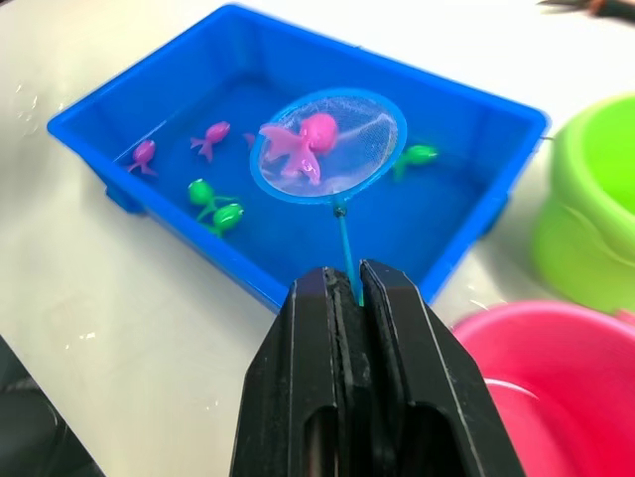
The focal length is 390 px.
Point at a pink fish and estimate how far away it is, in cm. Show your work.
Position in the image: (214, 134)
Edge pixels: (198, 154), (217, 123)
Span in pixels = sqrt((217 - 198)**2 + (154 - 123)**2) = 36 px
True span ~ 3.3 cm
Distance from the camera = focal length * true span / span in pixels = 390 * 3.3 / 36 = 35.8 cm
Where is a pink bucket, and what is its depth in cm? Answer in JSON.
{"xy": [561, 431], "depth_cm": 20.1}
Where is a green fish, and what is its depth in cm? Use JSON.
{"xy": [420, 154], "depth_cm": 29.5}
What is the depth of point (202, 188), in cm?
30.9
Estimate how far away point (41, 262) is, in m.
0.32
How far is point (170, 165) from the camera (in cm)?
34.4
